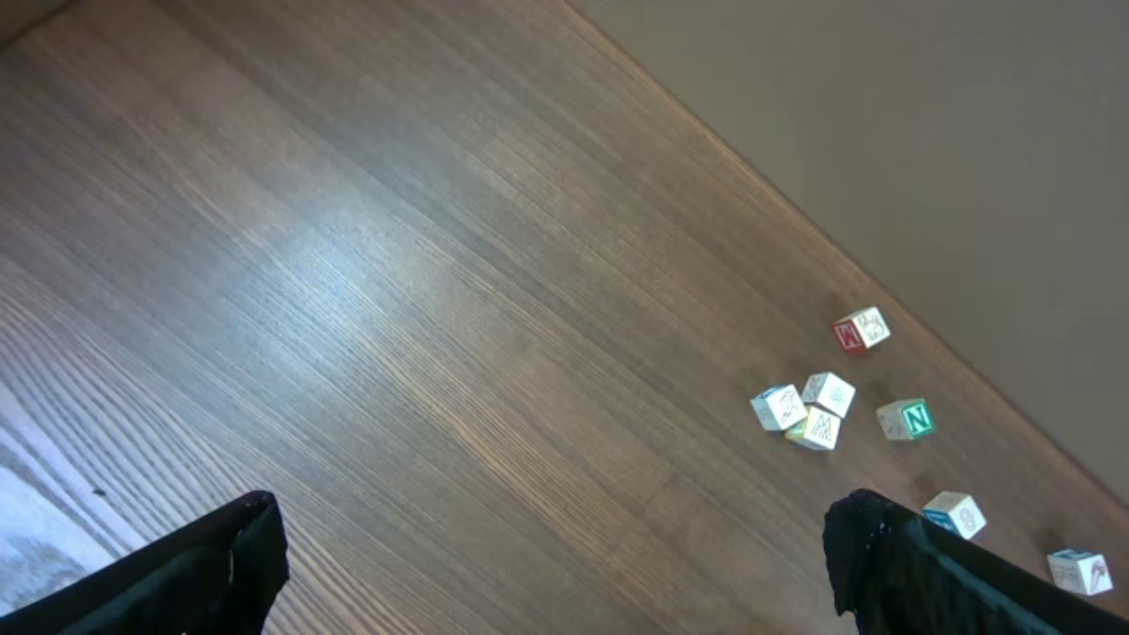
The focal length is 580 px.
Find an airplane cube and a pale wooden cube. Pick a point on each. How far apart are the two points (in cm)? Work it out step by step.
Airplane cube: pixel (829, 390), depth ≈ 50.2 cm
Pale wooden cube: pixel (949, 510), depth ≈ 50.5 cm
Difference in the image plane ≈ 15.4 cm
Depth difference = 50.5 − 50.2 = 0.3 cm
Total distance = √(difference in the image plane² + depth difference²) = √(15.4² + 0.3²) = 15.4 cm
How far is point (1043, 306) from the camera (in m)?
0.490
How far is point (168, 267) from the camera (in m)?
0.442
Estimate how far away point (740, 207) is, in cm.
56.0
